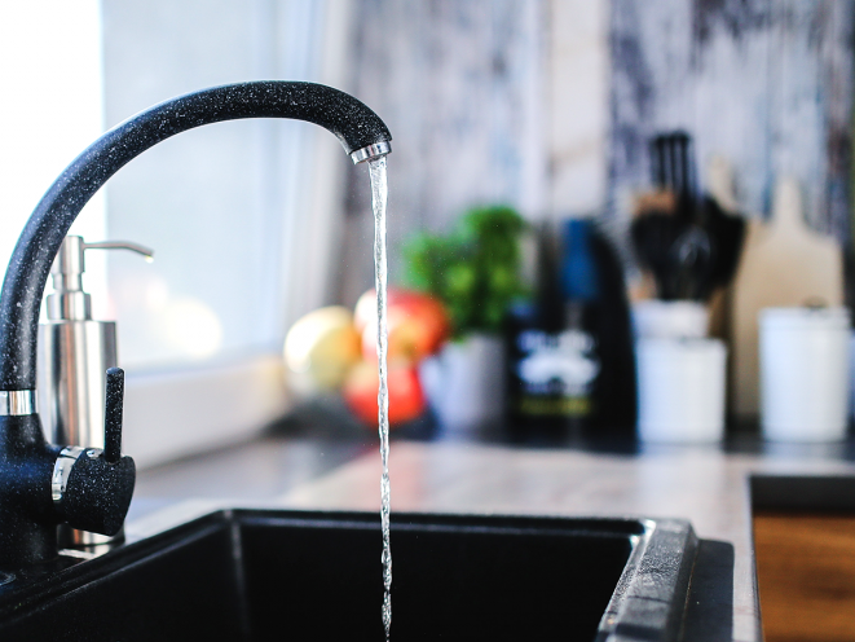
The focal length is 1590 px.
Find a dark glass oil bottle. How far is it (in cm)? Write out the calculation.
Position in the image: (573, 344)
Edges: (562, 435), (585, 219)
Size in the image = sqrt((585 - 562)^2 + (435 - 219)^2) = 217 px
Real size: about 21.3 cm
Distance from the camera = focal length * real size / size in the image = 1590 * 21.3 / 217 = 156.1 cm
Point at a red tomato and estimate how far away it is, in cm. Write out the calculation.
Position in the image: (404, 324)
Edges: (356, 319), (450, 329)
Size in the image = sqrt((450 - 356)^2 + (329 - 319)^2) = 95 px
Real size: about 9.4 cm
Distance from the camera = focal length * real size / size in the image = 1590 * 9.4 / 95 = 157.3 cm
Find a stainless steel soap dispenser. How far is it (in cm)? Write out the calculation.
Position in the image: (78, 366)
Edges: (74, 553), (78, 237)
Size in the image = sqrt((78 - 74)^2 + (553 - 237)^2) = 316 px
Real size: about 19.0 cm
Distance from the camera = focal length * real size / size in the image = 1590 * 19.0 / 316 = 95.6 cm
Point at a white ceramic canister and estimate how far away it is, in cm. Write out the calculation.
Position in the image: (803, 373)
Edges: (803, 307), (805, 440)
Size in the image = sqrt((805 - 803)^2 + (440 - 307)^2) = 133 px
Real size: about 12.0 cm
Distance from the camera = focal length * real size / size in the image = 1590 * 12.0 / 133 = 143.5 cm
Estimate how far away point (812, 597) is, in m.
1.193
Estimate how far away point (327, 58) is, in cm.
166.4
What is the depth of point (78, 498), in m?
0.898
